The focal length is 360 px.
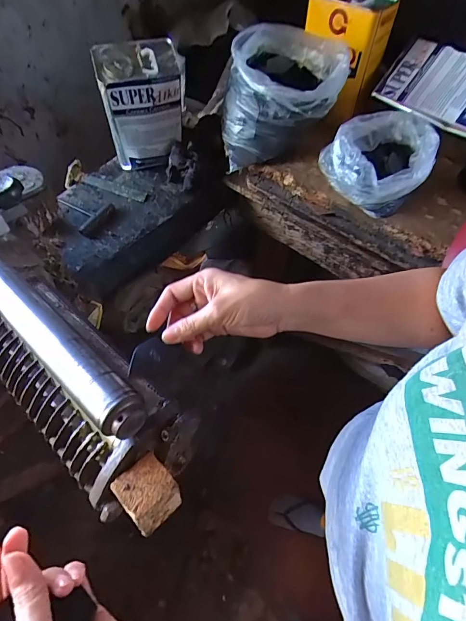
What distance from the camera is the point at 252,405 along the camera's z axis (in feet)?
4.512

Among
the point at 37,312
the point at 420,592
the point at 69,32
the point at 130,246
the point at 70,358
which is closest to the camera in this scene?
the point at 420,592

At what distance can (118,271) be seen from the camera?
0.809 m

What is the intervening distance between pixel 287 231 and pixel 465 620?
2.605ft

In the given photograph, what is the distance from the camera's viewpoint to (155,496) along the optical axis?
289 millimetres

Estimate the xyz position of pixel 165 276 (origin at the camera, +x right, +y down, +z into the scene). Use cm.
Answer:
(-28.1, -14.3, 151.3)

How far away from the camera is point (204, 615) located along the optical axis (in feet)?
3.374

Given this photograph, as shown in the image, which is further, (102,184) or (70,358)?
(102,184)

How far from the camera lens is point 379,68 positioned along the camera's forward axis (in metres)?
0.943

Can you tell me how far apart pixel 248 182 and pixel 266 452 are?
0.963m

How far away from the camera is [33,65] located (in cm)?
98.2

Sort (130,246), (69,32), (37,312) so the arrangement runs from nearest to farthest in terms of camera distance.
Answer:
(37,312)
(130,246)
(69,32)

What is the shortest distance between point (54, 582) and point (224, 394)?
114.0 centimetres

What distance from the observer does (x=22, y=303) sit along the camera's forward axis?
357 mm

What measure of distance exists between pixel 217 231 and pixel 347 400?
79.8 cm

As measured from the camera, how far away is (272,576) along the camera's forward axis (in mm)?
1041

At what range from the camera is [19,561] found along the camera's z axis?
239 mm

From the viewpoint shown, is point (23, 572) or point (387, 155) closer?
point (23, 572)

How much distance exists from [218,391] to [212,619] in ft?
2.164

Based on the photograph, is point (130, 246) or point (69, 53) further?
point (69, 53)

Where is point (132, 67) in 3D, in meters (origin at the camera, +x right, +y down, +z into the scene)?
(-0.194, -0.468, 0.702)

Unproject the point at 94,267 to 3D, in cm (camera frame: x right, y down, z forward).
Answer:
(-29.2, -9.0, 76.6)

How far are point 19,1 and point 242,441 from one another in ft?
4.667
